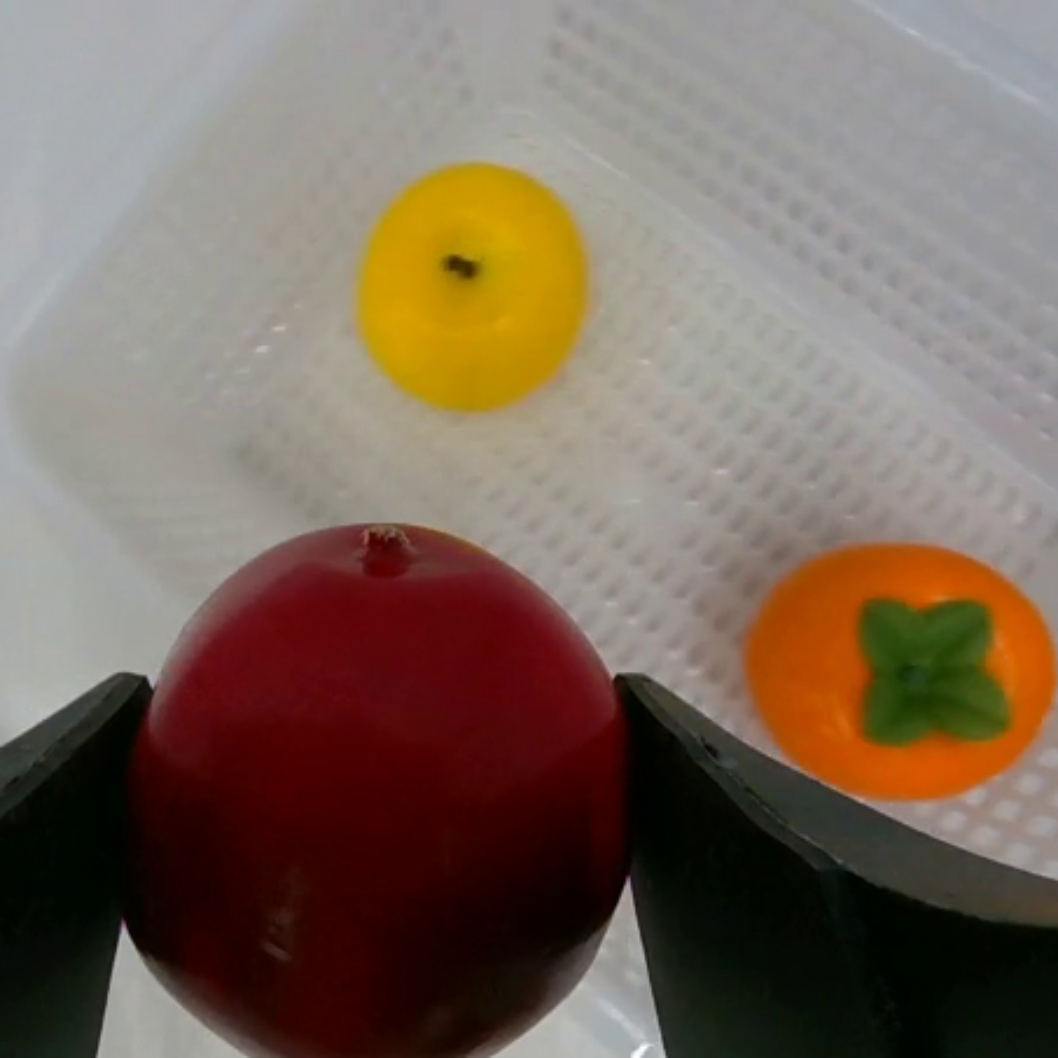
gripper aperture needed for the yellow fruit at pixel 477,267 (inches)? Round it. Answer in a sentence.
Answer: A grasp on the yellow fruit at pixel 477,267 requires a jaw opening of about 3 in.
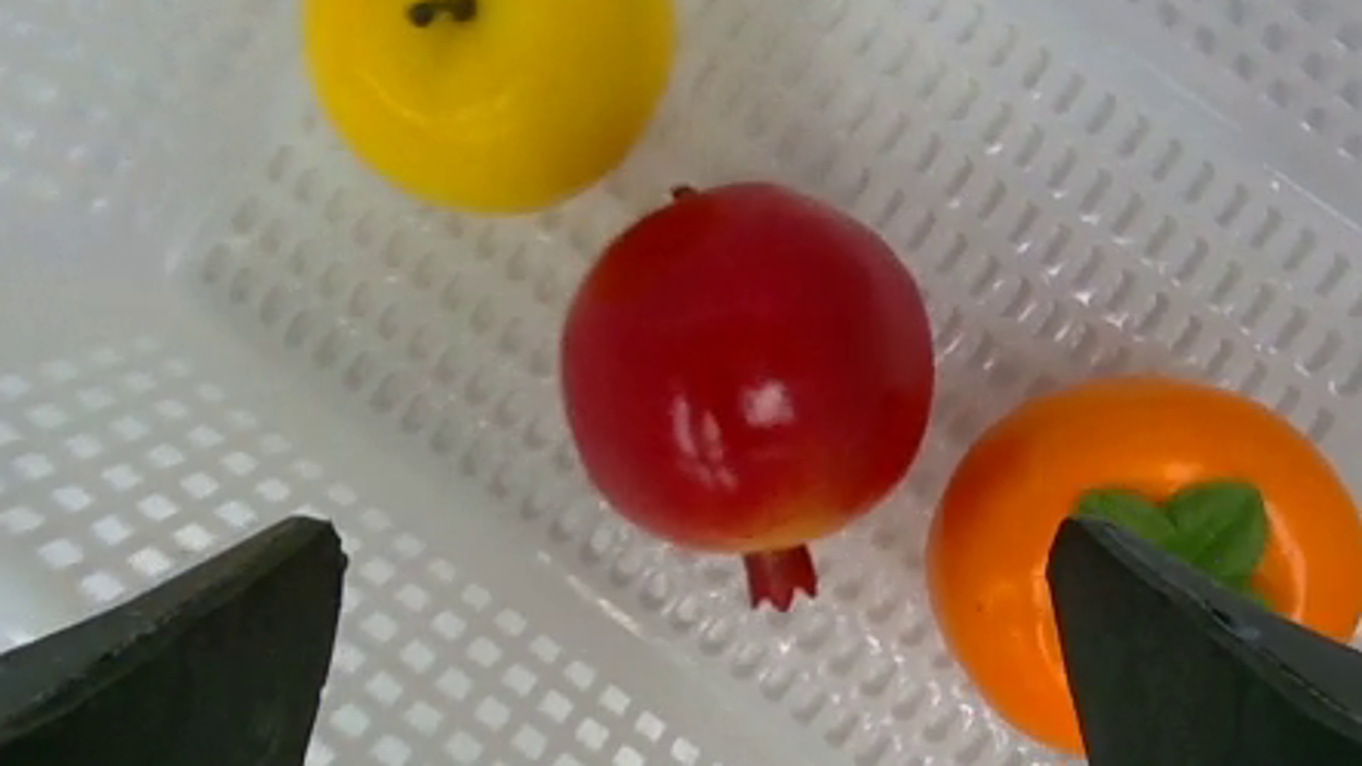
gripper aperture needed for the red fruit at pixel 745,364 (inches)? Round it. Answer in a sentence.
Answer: A grasp on the red fruit at pixel 745,364 requires a jaw opening of about 3 in.
